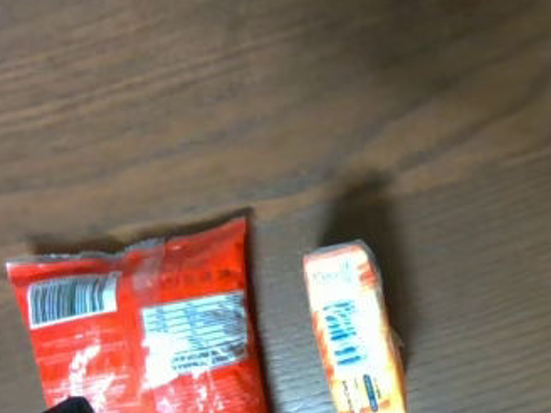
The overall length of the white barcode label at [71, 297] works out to 4.0 centimeters.
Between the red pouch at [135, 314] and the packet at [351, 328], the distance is 9.6 centimeters.
